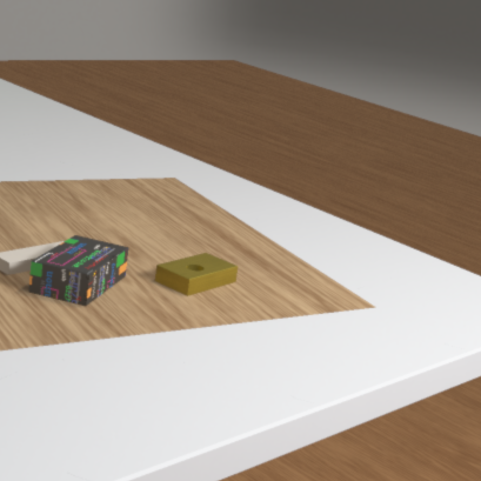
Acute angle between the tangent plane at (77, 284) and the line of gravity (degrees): 0
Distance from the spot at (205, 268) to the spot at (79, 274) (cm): 13
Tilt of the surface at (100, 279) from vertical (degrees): 0
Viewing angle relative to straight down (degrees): 72
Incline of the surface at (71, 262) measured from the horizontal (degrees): 1
